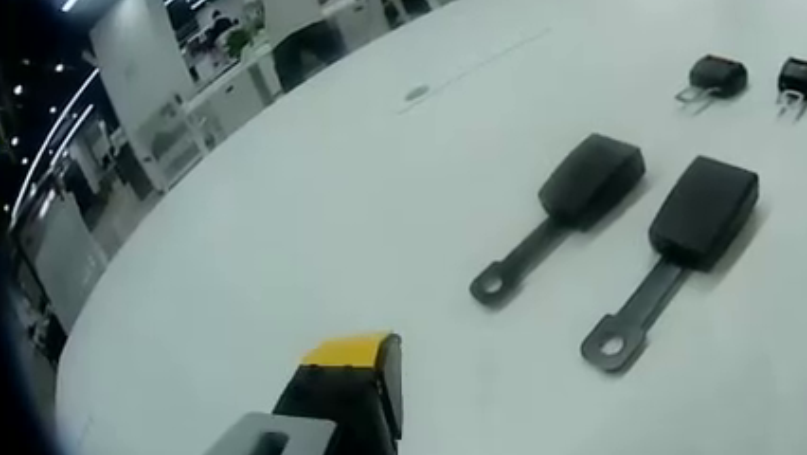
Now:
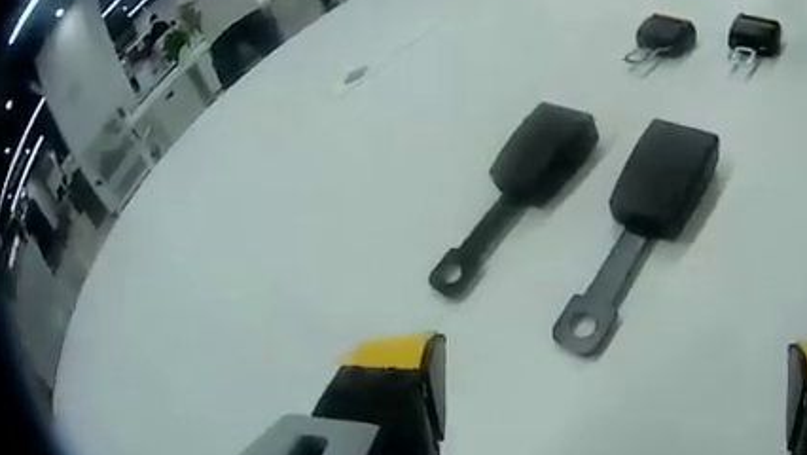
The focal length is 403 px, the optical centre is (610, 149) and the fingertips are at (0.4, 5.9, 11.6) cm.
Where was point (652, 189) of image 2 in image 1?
[692, 222]
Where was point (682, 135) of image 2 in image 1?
[724, 172]
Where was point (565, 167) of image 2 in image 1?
[611, 196]
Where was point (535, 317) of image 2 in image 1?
[565, 333]
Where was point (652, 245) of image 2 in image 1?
[687, 275]
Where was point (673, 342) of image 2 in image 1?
[697, 366]
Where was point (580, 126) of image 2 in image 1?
[628, 158]
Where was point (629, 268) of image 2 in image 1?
[662, 294]
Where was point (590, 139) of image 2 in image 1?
[636, 171]
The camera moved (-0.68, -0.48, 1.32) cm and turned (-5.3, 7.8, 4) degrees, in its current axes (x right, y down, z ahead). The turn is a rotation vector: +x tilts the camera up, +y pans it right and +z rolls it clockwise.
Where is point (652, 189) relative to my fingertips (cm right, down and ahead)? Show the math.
Match in image 1: (692, 222)
Lens distortion: too large to triangulate
Estimated depth ≈ 24.6 cm
Right of the camera = (x − centre x) × depth ÷ focal length = (652 − 610) × 24.6 ÷ 403 = 2.6 cm
Down from the camera = (y − centre y) × depth ÷ focal length = (189 − 149) × 24.6 ÷ 403 = 2.4 cm
From the fingertips = (right, down, depth) − fingertips = (2.6, 2.4, 24.6) − (0.4, 5.9, 11.6) = (2.2, -3.5, 13.0) cm
Would the fingertips close on that exact spot? no
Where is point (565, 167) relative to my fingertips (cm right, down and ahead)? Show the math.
Match in image 1: (611, 196)
Lens distortion: small
With the camera's turn undone = (611, 196) rotated by (5.3, -7.8, -4) degrees = (558, 160)
Parallax in x = 558 − 565 = -7 px, too small to triangulate
Estimated depth ≈ 28.2 cm
Right of the camera = (x − centre x) × depth ÷ focal length = (565 − 610) × 28.2 ÷ 403 = -3.1 cm
Down from the camera = (y − centre y) × depth ÷ focal length = (167 − 149) × 28.2 ÷ 403 = 1.3 cm
From the fingertips = (right, down, depth) − fingertips = (-3.1, 1.3, 28.2) − (0.4, 5.9, 11.6) = (-3.5, -4.6, 16.6) cm
Would the fingertips close on that exact spot? no
